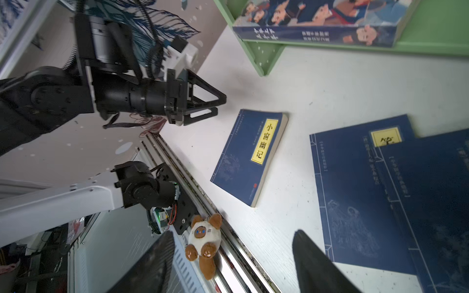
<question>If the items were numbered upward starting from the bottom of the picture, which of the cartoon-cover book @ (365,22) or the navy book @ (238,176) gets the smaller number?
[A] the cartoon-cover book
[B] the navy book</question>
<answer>[B] the navy book</answer>
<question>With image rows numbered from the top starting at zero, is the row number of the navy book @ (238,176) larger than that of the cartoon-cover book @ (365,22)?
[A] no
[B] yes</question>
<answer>[B] yes</answer>
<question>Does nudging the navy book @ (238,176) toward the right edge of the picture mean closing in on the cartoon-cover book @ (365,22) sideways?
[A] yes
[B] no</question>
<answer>[A] yes</answer>
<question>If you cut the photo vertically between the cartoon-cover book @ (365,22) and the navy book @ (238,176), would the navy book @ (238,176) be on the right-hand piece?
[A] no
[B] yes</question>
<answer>[A] no</answer>
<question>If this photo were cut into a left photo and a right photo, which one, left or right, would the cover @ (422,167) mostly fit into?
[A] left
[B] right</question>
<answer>[B] right</answer>
